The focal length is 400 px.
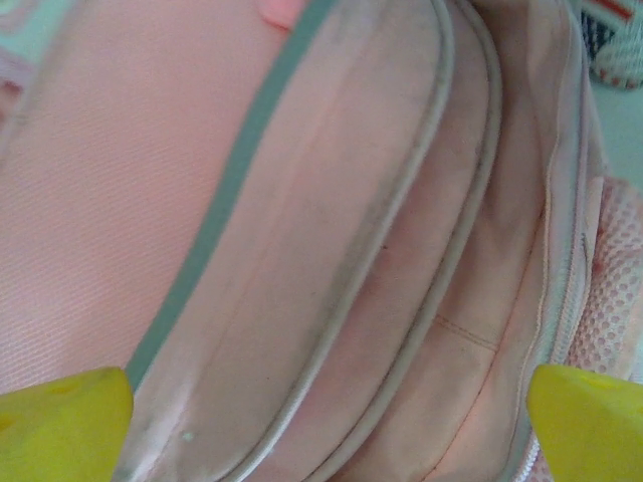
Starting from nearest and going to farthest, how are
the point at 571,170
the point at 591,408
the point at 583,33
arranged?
1. the point at 591,408
2. the point at 571,170
3. the point at 583,33

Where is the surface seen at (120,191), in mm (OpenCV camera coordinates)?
(-72, -17, 140)

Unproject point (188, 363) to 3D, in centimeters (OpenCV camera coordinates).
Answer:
(-4.4, 4.0, 12.8)

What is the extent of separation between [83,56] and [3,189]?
56 mm

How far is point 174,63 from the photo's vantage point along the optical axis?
0.140 metres

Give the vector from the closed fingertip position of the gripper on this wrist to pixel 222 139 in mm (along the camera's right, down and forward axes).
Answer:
(-36, -70, 44)

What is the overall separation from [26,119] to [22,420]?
0.119 meters

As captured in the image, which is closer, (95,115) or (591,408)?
(591,408)

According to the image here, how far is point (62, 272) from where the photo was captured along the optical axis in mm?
138

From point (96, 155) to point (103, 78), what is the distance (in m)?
0.028

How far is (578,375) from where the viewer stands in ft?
0.271

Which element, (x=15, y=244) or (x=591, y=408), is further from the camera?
(x=15, y=244)

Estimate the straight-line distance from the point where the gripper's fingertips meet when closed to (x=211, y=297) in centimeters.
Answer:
5.4

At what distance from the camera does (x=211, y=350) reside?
12.8 cm

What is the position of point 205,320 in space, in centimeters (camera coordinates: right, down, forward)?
(-3.8, 2.6, 12.9)

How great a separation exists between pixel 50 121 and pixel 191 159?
5.5 cm

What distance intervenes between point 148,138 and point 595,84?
0.199 m

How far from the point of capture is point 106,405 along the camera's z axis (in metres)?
0.085

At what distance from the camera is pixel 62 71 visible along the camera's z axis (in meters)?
0.144

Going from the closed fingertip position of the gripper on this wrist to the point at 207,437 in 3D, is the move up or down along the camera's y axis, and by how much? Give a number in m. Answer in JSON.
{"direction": "down", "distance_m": 0.029}

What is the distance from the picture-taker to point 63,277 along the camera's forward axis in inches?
5.45

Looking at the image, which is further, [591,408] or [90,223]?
[90,223]

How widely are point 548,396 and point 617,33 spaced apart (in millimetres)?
162

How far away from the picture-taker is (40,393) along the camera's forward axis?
7.8 centimetres

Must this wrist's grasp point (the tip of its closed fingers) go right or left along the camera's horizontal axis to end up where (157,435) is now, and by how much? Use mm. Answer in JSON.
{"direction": "left", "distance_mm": 55}

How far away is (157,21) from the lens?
0.465ft

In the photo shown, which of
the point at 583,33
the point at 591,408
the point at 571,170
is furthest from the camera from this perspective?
the point at 583,33
